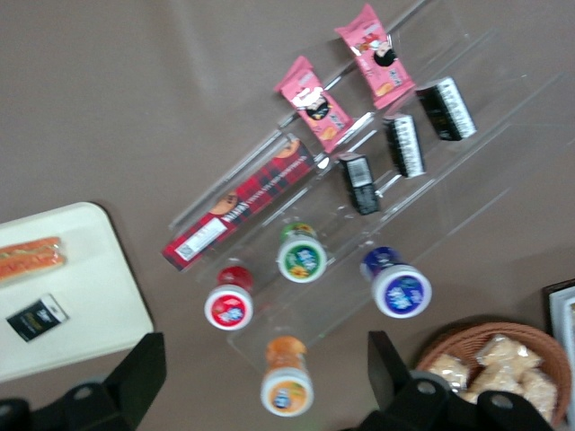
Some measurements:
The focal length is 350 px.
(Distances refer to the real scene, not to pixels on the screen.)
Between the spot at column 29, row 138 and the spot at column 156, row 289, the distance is 307 mm.
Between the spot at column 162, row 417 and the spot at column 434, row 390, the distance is 722 mm.
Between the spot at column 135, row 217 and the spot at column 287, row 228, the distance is 260 mm.
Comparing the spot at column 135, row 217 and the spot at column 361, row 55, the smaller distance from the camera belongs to the spot at column 361, row 55.
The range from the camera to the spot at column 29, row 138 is 526 mm.
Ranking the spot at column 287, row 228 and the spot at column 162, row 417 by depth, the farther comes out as the spot at column 162, row 417.
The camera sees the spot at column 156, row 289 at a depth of 594 mm.
